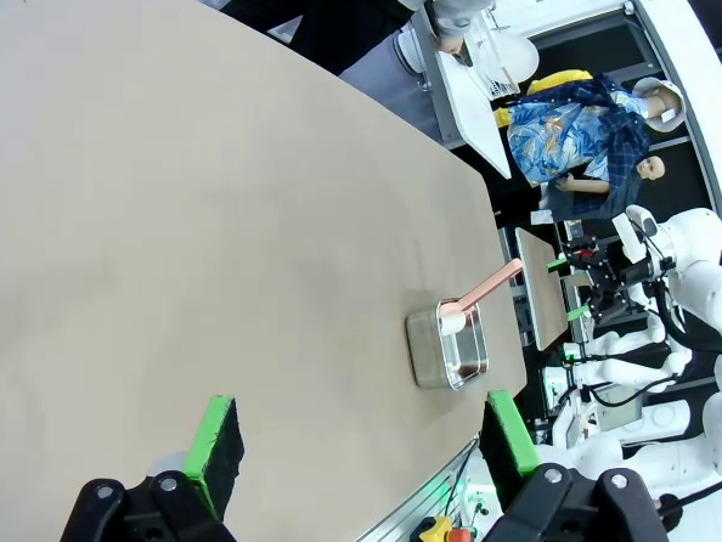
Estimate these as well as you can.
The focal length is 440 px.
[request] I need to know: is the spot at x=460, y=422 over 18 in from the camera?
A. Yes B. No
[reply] A
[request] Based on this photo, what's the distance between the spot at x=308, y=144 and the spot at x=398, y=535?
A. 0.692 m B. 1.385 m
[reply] A
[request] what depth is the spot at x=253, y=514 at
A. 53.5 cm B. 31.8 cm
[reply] B
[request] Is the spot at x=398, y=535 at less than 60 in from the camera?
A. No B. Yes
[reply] B
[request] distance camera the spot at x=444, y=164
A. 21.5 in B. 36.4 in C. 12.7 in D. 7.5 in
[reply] B
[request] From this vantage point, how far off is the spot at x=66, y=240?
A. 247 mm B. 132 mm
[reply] A
